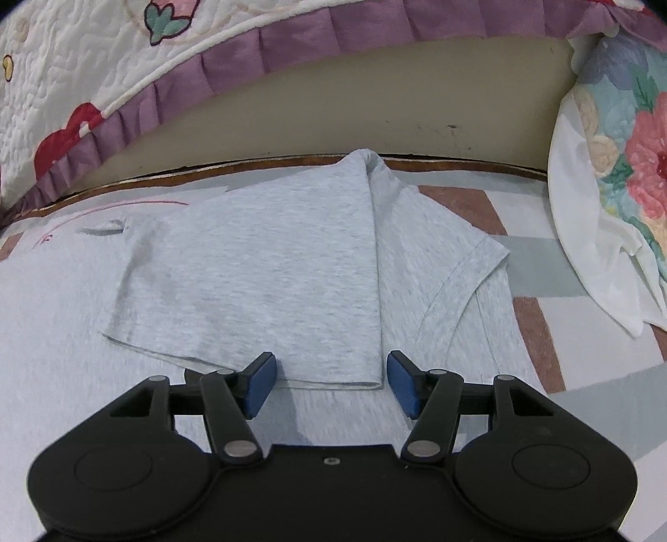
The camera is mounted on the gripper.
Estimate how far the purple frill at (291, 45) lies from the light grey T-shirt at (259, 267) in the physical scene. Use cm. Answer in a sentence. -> Measured point to point, the light grey T-shirt at (259, 267) and the purple frill at (291, 45) are 18.5 cm apart.
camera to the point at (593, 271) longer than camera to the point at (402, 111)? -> No.
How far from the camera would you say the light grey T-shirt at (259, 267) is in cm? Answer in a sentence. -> The light grey T-shirt at (259, 267) has a depth from the camera of 19.9 cm.
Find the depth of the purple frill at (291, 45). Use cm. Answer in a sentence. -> The estimated depth of the purple frill at (291, 45) from the camera is 19.6 cm.
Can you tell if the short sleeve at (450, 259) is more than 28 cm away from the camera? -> No.
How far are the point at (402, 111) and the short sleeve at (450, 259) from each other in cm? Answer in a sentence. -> distance from the point at (402, 111) to the short sleeve at (450, 259) is roughly 15.9 cm
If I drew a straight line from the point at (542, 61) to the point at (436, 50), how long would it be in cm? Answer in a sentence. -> The straight-line distance between the point at (542, 61) and the point at (436, 50) is 10.8 cm.
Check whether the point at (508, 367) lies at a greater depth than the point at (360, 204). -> No.
